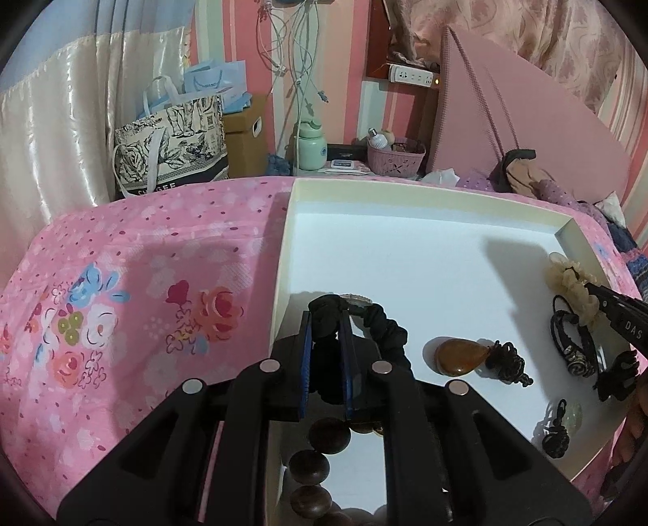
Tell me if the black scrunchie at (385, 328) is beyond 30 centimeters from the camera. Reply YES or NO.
NO
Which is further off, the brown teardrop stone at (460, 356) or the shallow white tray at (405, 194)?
shallow white tray
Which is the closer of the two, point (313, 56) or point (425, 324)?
point (425, 324)
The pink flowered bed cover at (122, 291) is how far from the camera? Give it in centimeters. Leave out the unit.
13.9
